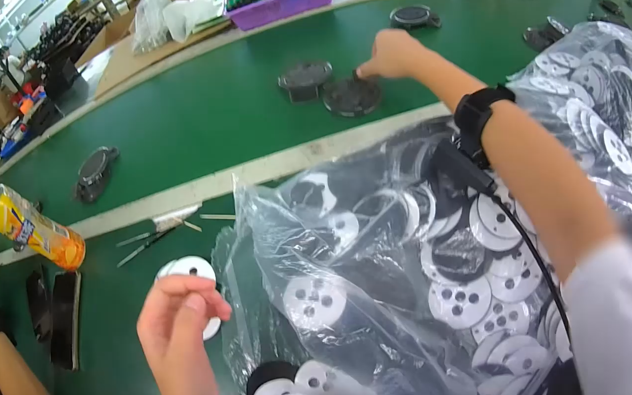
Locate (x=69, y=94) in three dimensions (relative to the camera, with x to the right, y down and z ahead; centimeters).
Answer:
(-89.9, -34.8, 79.5)

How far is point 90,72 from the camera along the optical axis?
32.58 inches

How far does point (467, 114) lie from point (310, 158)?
0.678 feet

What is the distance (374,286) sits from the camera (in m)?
0.243

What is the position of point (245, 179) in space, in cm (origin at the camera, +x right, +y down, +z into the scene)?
(-9.2, -2.3, 39.0)

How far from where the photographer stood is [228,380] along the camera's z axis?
0.260m

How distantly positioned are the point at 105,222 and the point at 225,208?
0.222 m

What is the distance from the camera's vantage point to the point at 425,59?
29.1 cm

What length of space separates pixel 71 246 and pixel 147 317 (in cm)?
30.1

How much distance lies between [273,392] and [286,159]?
27.8 centimetres

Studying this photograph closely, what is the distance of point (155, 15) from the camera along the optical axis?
0.668 metres

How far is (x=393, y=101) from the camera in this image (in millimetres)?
472

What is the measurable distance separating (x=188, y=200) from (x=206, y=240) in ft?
0.236

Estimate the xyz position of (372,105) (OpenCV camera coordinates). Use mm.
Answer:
(84, -134, 428)

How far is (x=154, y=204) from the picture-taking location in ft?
1.322

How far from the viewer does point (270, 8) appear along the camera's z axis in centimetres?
57.2

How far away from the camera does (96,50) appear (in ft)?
4.339

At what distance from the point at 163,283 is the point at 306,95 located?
0.346 meters
